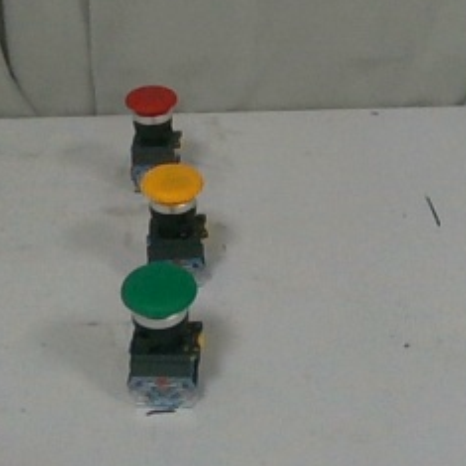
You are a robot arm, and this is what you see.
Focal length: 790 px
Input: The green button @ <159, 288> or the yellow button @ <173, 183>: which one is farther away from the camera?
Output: The yellow button.
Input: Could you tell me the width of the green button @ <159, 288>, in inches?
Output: 1.5 inches.
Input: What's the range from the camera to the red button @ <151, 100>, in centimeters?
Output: 57.8 centimeters.
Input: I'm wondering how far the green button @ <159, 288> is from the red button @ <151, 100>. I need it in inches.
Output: 8.2 inches.
